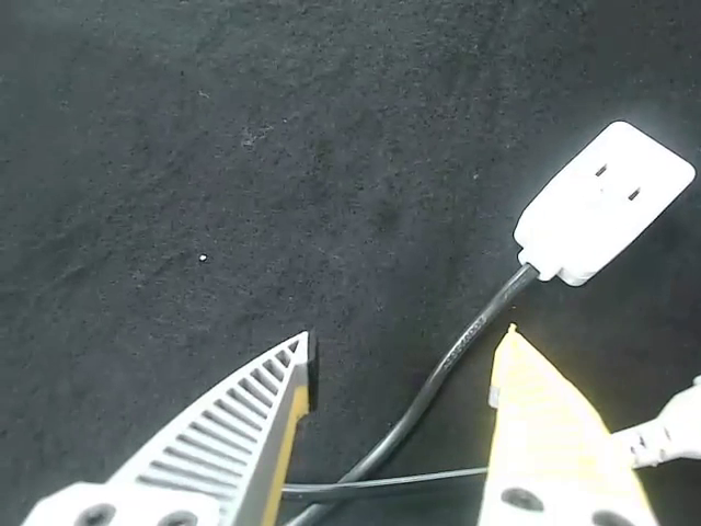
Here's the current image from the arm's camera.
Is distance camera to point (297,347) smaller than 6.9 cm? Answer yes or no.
no
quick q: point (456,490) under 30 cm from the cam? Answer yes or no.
yes
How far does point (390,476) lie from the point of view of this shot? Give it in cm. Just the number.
15.0
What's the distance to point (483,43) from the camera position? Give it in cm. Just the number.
19.8
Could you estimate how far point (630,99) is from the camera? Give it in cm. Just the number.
18.3
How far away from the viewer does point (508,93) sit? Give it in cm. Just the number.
18.9
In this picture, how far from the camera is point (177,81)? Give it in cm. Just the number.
20.9
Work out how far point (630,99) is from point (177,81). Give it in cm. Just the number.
17.6
